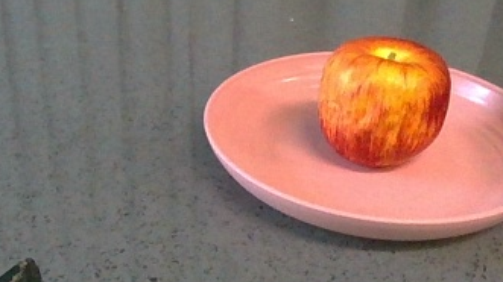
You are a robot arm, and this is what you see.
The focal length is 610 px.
Splitting the photo down the middle, which half would be wrong to throw away if the apple is needed, left or right?
A: left
B: right
B

Swinging the camera to the right, is the apple lost from view later or earlier than the middle of the current shot?
A: later
B: earlier
A

